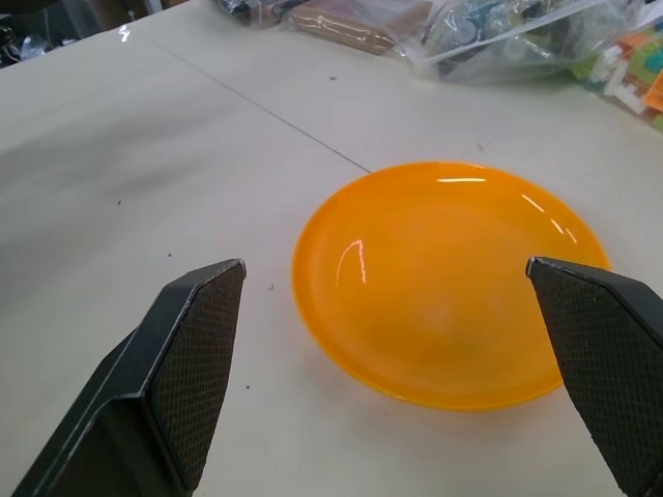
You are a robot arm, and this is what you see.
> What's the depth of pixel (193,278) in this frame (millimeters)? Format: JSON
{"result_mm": 82}
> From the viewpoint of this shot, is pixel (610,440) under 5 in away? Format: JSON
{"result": true}
